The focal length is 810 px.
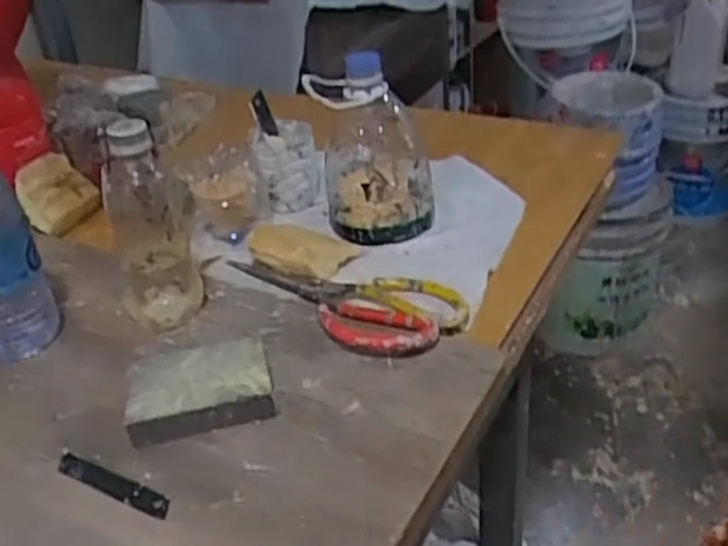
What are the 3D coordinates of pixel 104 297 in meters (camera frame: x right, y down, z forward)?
(-0.222, 0.021, 0.687)

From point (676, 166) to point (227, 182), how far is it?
5.450 feet

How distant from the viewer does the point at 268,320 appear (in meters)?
0.655

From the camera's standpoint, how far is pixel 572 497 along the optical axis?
1521 mm

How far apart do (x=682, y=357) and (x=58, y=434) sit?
1.544 metres

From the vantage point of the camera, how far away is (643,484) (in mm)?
1559

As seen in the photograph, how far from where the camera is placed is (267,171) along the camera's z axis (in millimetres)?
784

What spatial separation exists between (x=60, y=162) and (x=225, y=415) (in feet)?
1.312

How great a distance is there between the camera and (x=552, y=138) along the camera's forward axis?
899mm

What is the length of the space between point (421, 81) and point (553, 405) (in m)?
0.832

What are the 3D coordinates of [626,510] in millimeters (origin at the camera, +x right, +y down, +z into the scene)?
(478, 432, 1482)

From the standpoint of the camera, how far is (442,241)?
75.1cm

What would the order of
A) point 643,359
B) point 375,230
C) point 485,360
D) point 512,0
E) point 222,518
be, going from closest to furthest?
point 222,518 → point 485,360 → point 375,230 → point 512,0 → point 643,359

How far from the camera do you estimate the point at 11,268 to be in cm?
59.3

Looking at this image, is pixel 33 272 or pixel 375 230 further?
pixel 375 230

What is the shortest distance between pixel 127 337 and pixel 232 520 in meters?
0.216

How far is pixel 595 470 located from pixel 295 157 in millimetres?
1073

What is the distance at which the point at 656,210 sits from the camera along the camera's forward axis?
1.657 m

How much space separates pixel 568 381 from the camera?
5.974 ft

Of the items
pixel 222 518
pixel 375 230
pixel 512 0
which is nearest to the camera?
pixel 222 518

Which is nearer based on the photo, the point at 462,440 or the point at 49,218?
the point at 462,440

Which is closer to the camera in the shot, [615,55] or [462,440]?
[462,440]

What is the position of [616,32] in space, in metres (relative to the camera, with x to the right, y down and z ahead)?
(0.527, -0.501, 1.692)
